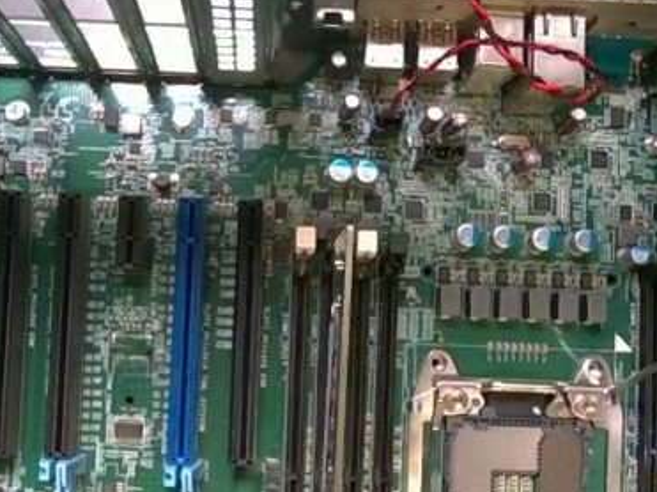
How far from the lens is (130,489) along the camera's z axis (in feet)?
0.753

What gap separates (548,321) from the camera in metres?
0.253

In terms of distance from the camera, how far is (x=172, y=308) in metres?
0.233

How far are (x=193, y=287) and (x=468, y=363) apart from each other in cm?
10.0

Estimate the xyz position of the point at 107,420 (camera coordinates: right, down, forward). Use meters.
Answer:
(-0.077, 0.060, 0.232)

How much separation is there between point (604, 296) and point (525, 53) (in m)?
0.087

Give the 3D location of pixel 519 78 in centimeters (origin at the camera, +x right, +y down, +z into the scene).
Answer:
(6.3, -5.5, 24.4)

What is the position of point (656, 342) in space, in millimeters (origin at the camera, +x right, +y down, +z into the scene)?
(115, 35, 252)

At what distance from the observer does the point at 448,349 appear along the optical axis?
0.814ft

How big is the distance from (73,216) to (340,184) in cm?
9.3

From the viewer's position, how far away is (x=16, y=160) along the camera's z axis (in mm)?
240

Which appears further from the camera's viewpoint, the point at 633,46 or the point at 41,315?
the point at 633,46

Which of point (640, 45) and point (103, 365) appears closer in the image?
point (103, 365)

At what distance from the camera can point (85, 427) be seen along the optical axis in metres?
0.231

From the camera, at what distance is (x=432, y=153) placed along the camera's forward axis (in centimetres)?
24.8

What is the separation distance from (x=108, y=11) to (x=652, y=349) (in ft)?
0.699

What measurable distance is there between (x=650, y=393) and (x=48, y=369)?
0.209 m

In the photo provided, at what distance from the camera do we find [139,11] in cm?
20.4

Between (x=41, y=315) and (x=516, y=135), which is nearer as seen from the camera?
(x=41, y=315)

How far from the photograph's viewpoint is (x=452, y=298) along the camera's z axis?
0.246m

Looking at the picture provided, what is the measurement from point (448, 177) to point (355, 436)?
3.85 inches
